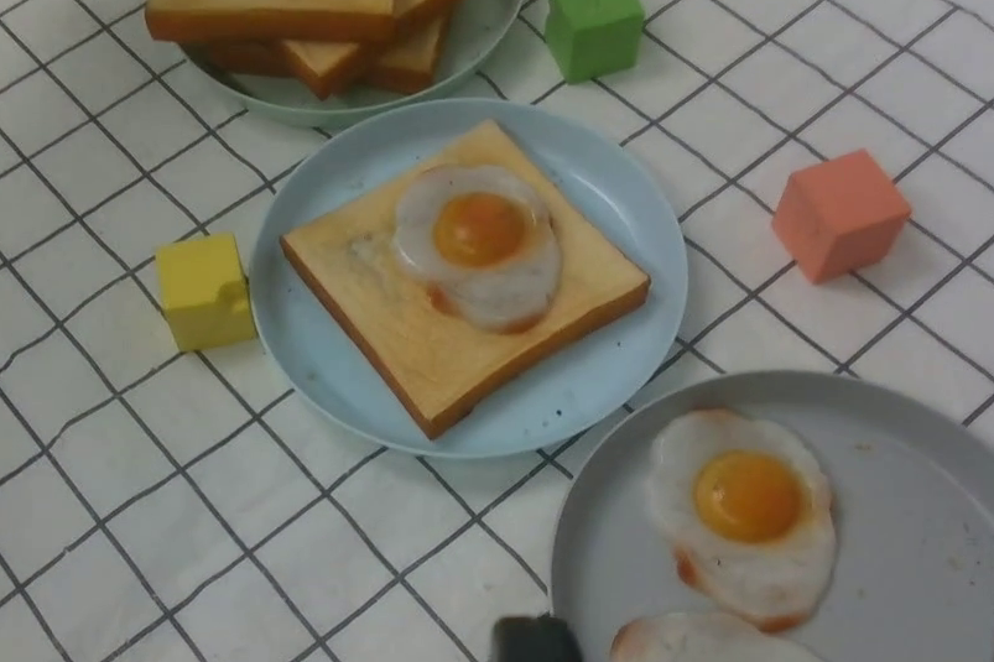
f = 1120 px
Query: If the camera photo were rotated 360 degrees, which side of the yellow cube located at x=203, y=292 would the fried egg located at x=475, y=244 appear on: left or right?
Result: right
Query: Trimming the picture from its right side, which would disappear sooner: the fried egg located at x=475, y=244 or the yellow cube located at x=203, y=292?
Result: the fried egg
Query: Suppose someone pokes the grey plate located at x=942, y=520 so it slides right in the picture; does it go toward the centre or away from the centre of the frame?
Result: away from the centre
